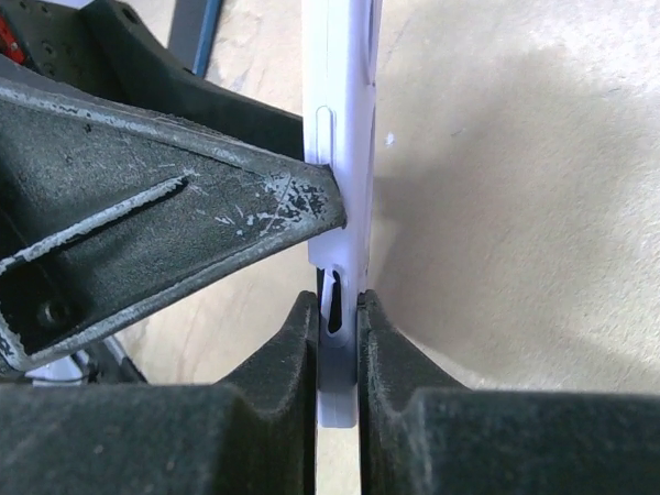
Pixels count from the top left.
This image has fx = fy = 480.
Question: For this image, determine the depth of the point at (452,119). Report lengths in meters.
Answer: Approx. 0.189 meters

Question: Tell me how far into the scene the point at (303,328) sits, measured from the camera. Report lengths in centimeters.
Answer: Approx. 10.8 centimeters

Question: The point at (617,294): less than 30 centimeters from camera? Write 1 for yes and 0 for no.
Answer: 1

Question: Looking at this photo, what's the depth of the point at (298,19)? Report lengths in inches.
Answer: Approx. 10.7 inches

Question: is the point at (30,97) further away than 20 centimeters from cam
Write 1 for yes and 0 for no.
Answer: 0

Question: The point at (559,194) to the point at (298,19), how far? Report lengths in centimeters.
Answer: Approx. 18.8 centimeters

